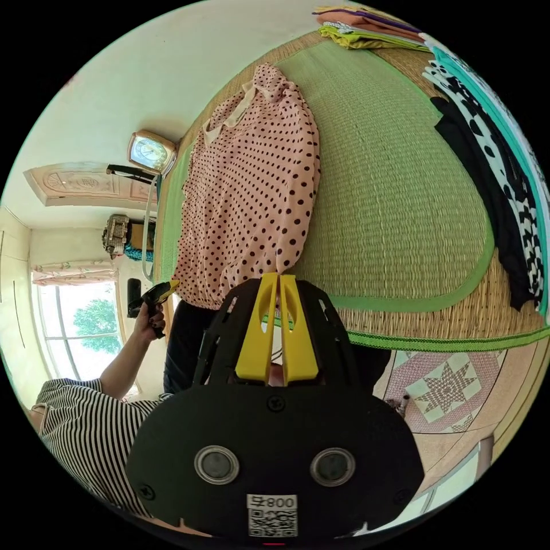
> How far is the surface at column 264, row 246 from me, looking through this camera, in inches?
around 7.3 in
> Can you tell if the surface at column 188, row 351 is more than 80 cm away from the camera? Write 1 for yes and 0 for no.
0
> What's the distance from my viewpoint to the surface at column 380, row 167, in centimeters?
around 11.1 cm
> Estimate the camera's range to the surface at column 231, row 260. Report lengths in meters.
around 0.233 m
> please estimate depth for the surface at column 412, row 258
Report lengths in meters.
around 0.101 m
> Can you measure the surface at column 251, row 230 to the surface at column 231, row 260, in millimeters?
around 57 mm
